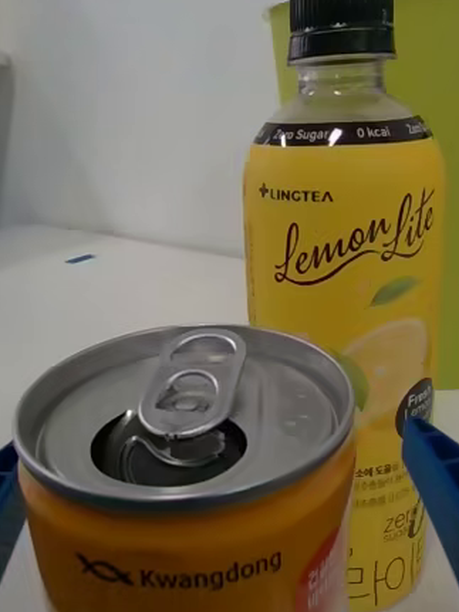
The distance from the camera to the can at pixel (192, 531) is 65 mm.
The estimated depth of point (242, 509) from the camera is 67 mm.
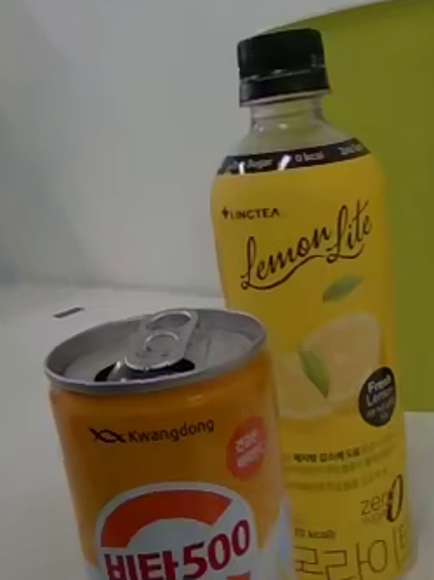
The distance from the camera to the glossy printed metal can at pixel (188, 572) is 142 mm.
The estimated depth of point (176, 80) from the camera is 689 mm.
